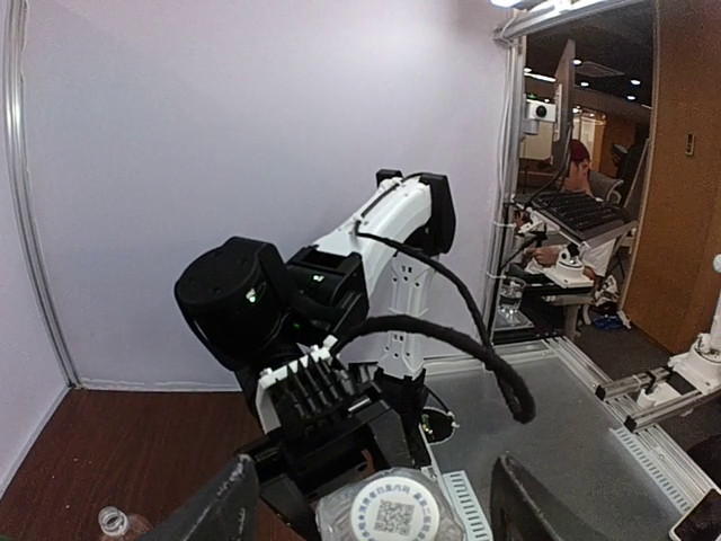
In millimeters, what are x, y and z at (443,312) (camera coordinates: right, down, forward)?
(161, 68, 835)

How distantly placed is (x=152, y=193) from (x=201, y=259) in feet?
1.725

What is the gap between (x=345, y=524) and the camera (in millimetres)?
105

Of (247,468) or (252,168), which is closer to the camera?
(247,468)

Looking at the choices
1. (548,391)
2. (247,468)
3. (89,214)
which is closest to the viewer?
(247,468)

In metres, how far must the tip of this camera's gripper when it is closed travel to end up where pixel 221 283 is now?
0.162

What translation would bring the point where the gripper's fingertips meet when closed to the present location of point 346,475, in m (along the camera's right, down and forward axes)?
(-0.017, 0.071, 0.130)

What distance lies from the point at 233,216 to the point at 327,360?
1.954 feet

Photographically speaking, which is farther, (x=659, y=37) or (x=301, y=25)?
(x=659, y=37)

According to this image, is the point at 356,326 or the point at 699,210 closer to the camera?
the point at 356,326

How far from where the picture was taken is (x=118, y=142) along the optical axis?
586mm

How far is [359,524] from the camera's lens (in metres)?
0.102

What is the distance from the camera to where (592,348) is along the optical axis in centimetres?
216.0

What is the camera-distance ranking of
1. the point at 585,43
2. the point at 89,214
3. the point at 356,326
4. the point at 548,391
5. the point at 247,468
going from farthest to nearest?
the point at 585,43 → the point at 548,391 → the point at 89,214 → the point at 356,326 → the point at 247,468

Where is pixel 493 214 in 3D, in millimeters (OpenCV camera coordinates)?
(254, -139, 748)

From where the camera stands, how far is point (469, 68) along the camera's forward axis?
2.074 feet

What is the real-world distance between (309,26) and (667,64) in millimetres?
2694

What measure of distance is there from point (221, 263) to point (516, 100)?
25.98 inches

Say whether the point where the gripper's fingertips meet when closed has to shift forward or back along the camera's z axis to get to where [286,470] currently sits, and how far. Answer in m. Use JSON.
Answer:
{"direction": "forward", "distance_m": 0.106}

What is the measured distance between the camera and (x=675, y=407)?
62.0 centimetres

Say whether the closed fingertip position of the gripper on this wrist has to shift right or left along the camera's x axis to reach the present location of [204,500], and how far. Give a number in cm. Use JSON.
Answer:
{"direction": "left", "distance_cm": 3.7}

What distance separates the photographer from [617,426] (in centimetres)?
62.3

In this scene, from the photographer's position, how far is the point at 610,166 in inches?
118.79

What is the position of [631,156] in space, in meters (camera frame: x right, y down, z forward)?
(2.079, -1.006, 2.430)

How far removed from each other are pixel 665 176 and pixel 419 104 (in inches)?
96.70

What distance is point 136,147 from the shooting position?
1.960 feet

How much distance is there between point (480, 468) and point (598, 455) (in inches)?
9.20
